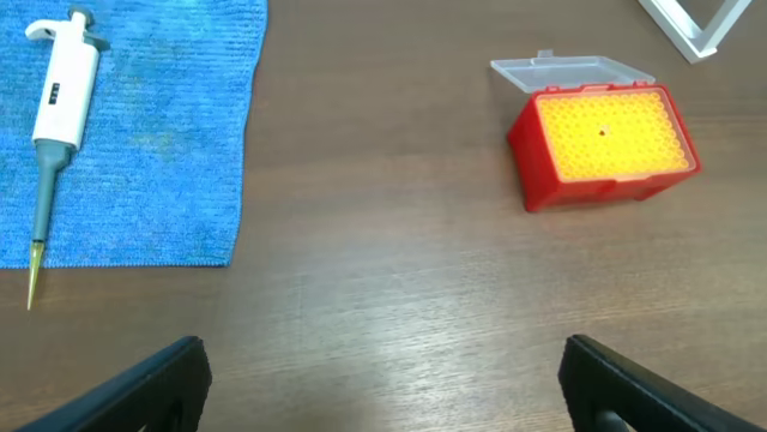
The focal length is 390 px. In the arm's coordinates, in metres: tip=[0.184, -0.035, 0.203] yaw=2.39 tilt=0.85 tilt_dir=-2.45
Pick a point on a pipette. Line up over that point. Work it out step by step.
Pipette: at (78, 46)
Going straight down, the gripper lands at: (351, 365)
Offset right in the picture ≈ -0.255 m
Offset up in the picture ≈ 0.252 m
Picture right, in the arm's axes = (cos(yaw), sin(yaw)) = (cos(2.39), sin(2.39)) = (-0.731, 0.683)
Picture up, in the arm's axes = (-sin(yaw), cos(yaw)) = (-0.683, -0.731)
Move = offset right × picture right + offset up × picture up = -0.255 × (-0.731, 0.683) + 0.252 × (-0.683, -0.731) = (0.014, -0.358) m
Goal = tip + move = (0.184, -0.035) + (0.014, -0.358) = (0.198, -0.393) m
Length of the move = √(0.014² + (-0.358)²) = 0.358 m
Lined up before the move (within 0.02 m)? 0.358 ≥ 0.02, so no
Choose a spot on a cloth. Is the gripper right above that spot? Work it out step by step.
Cloth: at (148, 204)
Going straight down, the gripper lands at: (351, 365)
Offset right in the picture ≈ -0.174 m
Offset up in the picture ≈ 0.117 m
Picture right, in the arm's axes = (cos(yaw), sin(yaw)) = (cos(2.39), sin(2.39)) = (-0.731, 0.683)
Picture up, in the arm's axes = (-sin(yaw), cos(yaw)) = (-0.683, -0.731)
Move = offset right × picture right + offset up × picture up = -0.174 × (-0.731, 0.683) + 0.117 × (-0.683, -0.731) = (0.047, -0.204) m
Goal = tip + move = (0.184, -0.035) + (0.047, -0.204) = (0.231, -0.239) m
Length of the move = √(0.047² + (-0.204)²) = 0.209 m
Lined up (within 0.02 m)? 0.209 ≥ 0.02, so no
